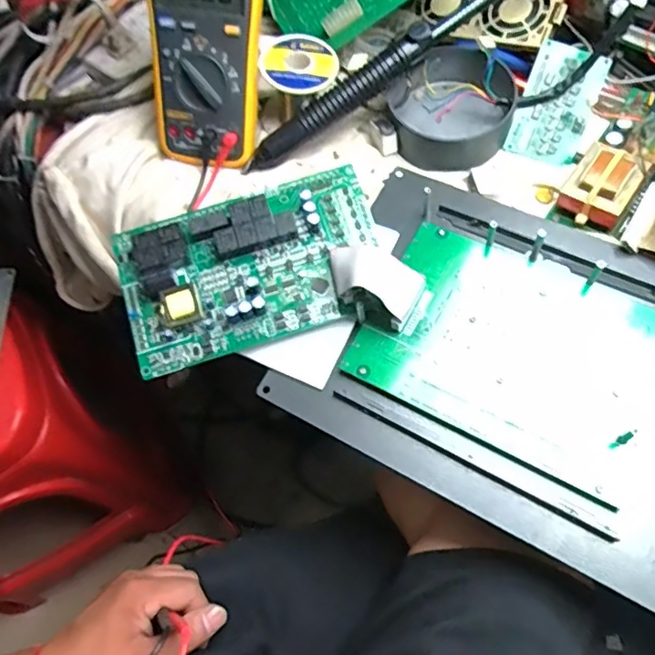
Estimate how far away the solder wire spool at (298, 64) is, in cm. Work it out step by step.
Endpoints: (258, 64), (339, 64)
Actual size ~ 6.6 cm
Size in the image = 339 - 258 = 81 px
Focal length ~ 560 px
Depth = focal length * actual size / size in the image = 560 * 6.6 / 81 = 45.6 cm
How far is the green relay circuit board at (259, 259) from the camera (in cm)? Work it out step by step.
Endpoints: (125, 306), (374, 231)
Actual size ~ 19.8 cm
Size in the image = sqrt((374 - 125)**2 + (306 - 231)**2) = 260 px
Depth = focal length * actual size / size in the image = 560 * 19.8 / 260 = 42.6 cm
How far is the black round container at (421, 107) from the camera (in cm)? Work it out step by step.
Endpoints: (386, 106), (515, 106)
Actual size ~ 11.3 cm
Size in the image = 515 - 386 = 129 px
Depth = focal length * actual size / size in the image = 560 * 11.3 / 129 = 49.1 cm
